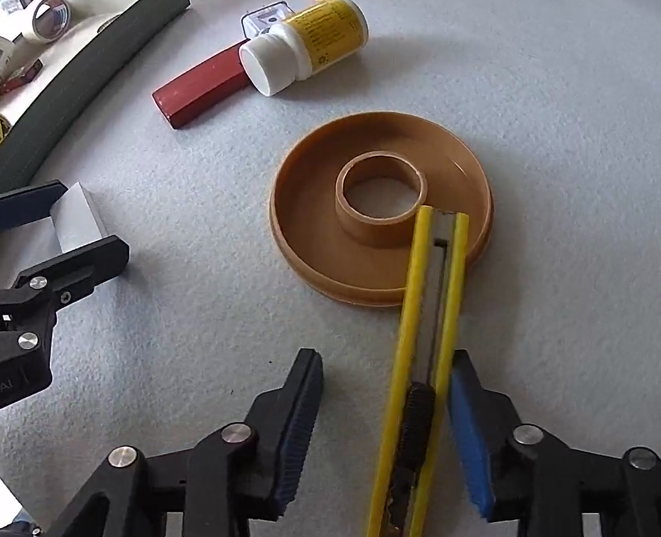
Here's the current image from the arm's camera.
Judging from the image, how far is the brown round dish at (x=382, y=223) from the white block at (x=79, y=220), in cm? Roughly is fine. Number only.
14
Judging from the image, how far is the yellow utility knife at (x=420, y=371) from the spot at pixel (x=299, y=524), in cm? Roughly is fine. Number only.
6
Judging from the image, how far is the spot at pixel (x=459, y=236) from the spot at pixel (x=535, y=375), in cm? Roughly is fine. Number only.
6
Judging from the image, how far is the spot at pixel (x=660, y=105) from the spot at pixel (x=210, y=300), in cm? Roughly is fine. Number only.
28
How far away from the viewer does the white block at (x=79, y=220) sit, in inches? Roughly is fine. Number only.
6
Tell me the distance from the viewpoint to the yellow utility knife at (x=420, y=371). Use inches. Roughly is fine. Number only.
4
